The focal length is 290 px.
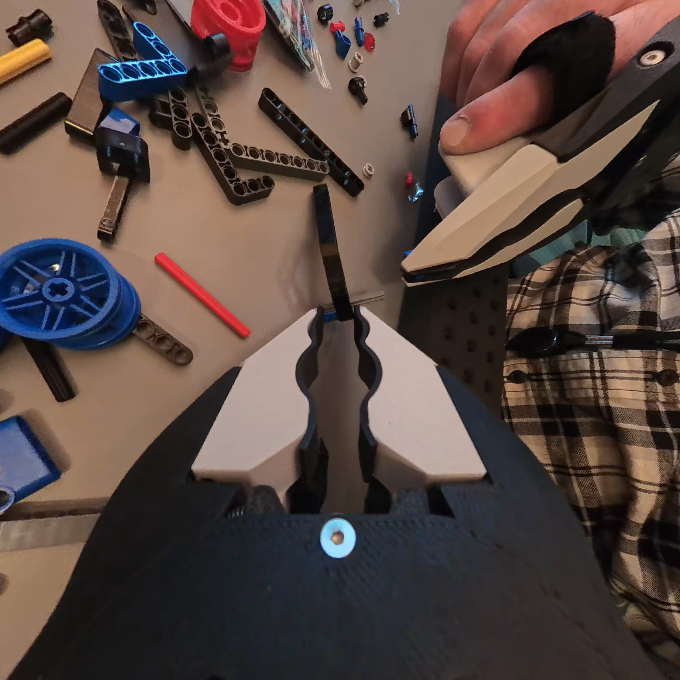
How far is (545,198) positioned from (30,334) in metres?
0.183

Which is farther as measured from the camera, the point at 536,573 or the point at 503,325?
the point at 503,325

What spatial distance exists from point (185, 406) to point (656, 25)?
23.0 cm

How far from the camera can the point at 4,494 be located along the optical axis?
8.4 cm

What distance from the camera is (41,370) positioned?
0.301 ft

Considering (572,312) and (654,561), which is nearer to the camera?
(654,561)

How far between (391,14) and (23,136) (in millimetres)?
277

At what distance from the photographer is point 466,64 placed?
0.140 m

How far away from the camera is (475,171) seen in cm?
12.5

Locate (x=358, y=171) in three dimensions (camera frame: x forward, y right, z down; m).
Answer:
(0.187, 0.012, -0.110)

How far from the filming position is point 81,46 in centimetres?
11.2

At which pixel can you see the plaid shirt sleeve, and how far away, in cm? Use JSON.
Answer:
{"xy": [595, 424], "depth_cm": 20.0}

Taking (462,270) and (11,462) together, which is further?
(462,270)

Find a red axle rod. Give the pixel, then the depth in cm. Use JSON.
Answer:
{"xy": [202, 295], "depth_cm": 12.0}

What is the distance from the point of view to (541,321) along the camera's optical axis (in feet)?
0.833

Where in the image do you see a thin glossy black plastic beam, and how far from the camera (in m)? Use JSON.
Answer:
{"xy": [330, 254], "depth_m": 0.134}

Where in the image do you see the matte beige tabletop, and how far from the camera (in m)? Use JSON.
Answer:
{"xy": [228, 236], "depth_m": 0.134}

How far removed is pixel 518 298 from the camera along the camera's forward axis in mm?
290

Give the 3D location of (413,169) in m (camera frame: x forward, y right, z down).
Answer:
(0.219, 0.057, -0.131)

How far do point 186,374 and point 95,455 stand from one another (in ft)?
0.127

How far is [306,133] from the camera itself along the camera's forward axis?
0.160m
